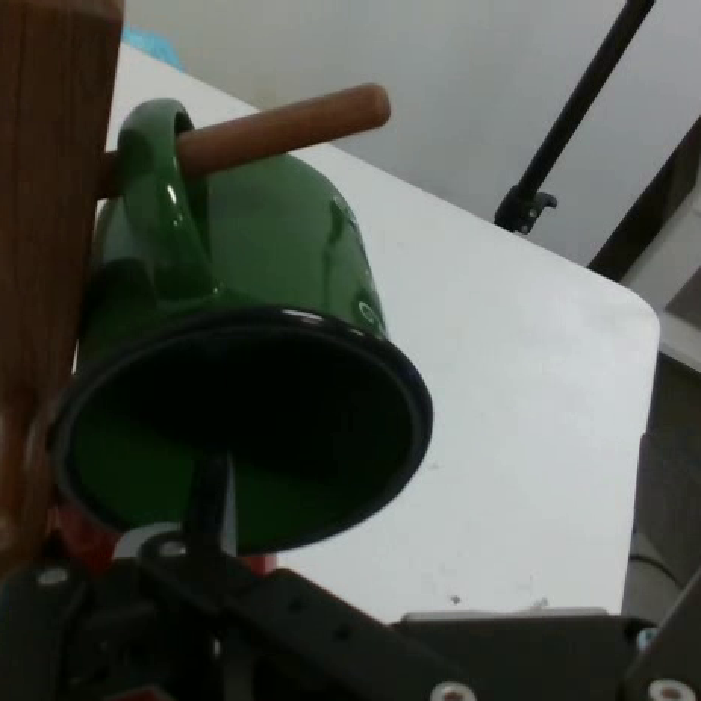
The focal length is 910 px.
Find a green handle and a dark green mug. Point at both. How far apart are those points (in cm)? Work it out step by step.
Green handle: at (159, 200), depth ~ 18.9 cm
Dark green mug: at (233, 333), depth ~ 18.9 cm
Difference across the image ~ 3.1 cm
Depth difference = 18.9 - 18.9 = 0.0 cm
Total distance = sqrt(difference across the image**2 + depth difference**2) = sqrt(3.1**2 + 0.0**2) = 3.1 cm
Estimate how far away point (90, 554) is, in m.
0.29
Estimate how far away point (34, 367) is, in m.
0.23
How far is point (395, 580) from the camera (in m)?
0.46
